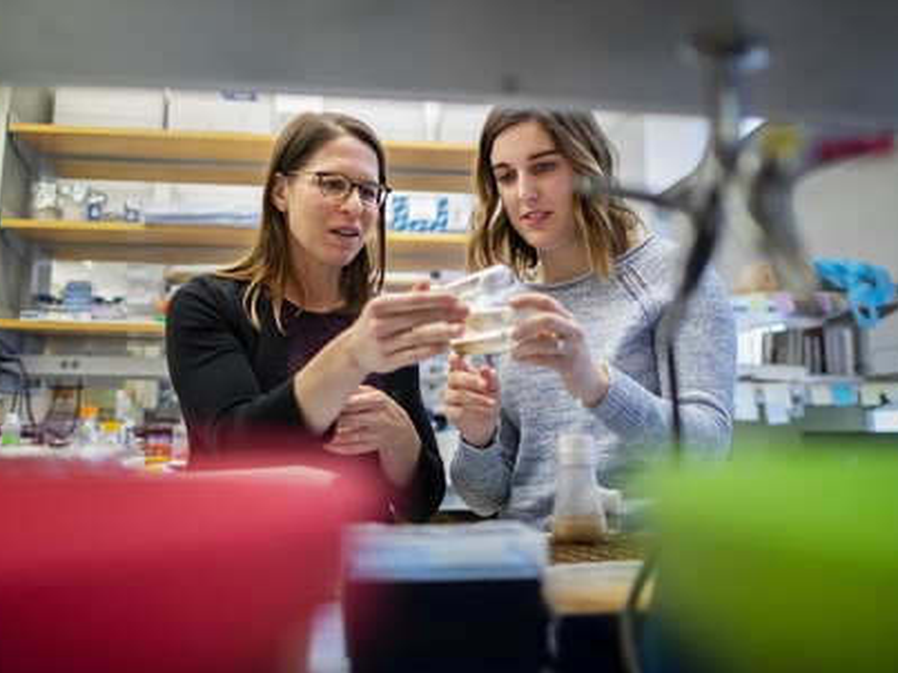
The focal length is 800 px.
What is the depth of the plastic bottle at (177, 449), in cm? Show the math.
Edge pixels: (182, 421), (177, 470)
Actual size: about 21.3 cm
Apparent size = sqrt((182 - 177)^2 + (470 - 421)^2) = 49 px
Depth = focal length * actual size / apparent size = 800 * 21.3 / 49 = 347.8 cm
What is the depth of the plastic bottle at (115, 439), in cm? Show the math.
Edge pixels: (114, 420), (114, 457)
Actual size: about 14.4 cm
Apparent size = 457 - 420 = 37 px
Depth = focal length * actual size / apparent size = 800 * 14.4 / 37 = 311.4 cm
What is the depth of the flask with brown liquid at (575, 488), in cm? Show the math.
Edge pixels: (578, 434), (578, 542)
Actual size: about 13.2 cm
Apparent size = 542 - 434 = 108 px
Depth = focal length * actual size / apparent size = 800 * 13.2 / 108 = 97.8 cm
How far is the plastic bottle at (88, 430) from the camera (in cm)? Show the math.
Edge pixels: (88, 405), (85, 455)
Actual size: about 19.9 cm
Apparent size = sqrt((88 - 85)^2 + (455 - 405)^2) = 50 px
Depth = focal length * actual size / apparent size = 800 * 19.9 / 50 = 318.4 cm
